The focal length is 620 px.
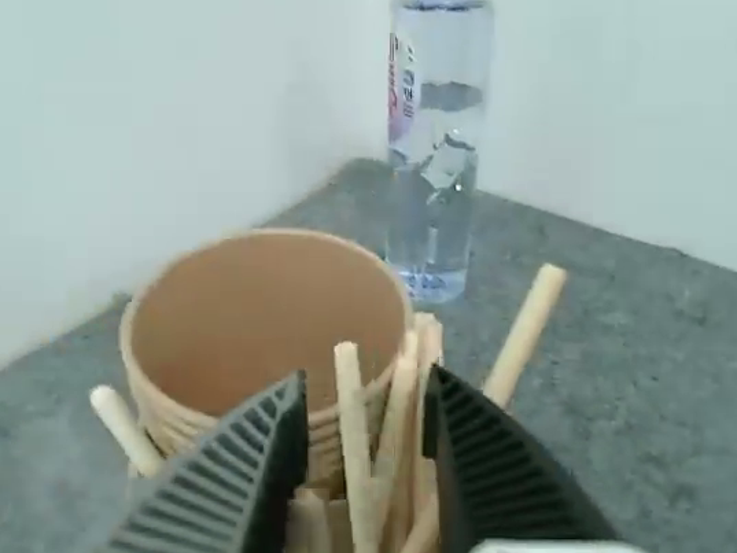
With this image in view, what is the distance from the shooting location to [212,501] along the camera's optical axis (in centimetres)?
9.0

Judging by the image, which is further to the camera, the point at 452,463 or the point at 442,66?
the point at 442,66

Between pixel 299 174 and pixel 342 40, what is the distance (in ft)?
0.46

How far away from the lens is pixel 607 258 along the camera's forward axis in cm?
52.9

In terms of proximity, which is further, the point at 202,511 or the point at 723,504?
the point at 723,504

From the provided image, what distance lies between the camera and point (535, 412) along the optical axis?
0.41 m

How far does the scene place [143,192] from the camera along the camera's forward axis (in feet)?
1.63

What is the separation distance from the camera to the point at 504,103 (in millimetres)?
586

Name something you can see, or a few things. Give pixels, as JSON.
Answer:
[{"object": "clear water bottle", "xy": [438, 128]}, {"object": "cup", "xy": [264, 310]}]

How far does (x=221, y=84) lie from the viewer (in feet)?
1.71

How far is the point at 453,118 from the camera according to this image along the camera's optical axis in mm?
431

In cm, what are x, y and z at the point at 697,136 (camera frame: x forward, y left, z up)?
(50.8, -26.6, 11.3)

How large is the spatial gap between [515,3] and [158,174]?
0.34 meters

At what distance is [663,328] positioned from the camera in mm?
472

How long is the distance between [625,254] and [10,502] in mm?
484

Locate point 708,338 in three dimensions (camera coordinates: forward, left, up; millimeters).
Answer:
(468, -252, -46)

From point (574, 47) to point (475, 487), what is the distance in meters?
0.51

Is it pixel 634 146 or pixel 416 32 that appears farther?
pixel 634 146
